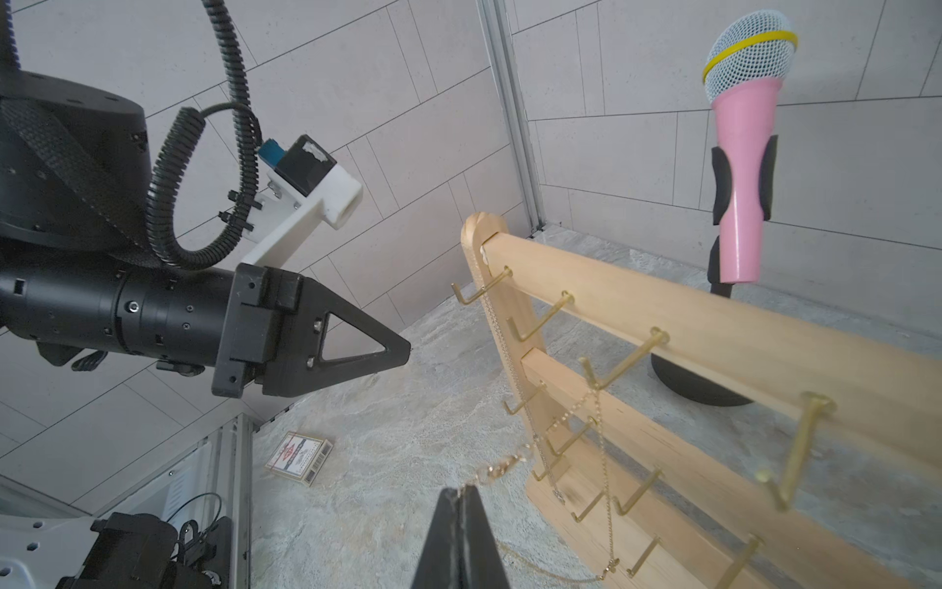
Operator: To get to the hook at (819, 406), does the pink microphone at (753, 50) need to travel up or down in the frame?
Robot: down
Operator: On the screen, to get to the wooden stand at (776, 359), which vertical direction does the pink microphone at (753, 50) need to take?
Robot: down
Operator: The hook at (819, 406) right or left of gripper?
Robot: right
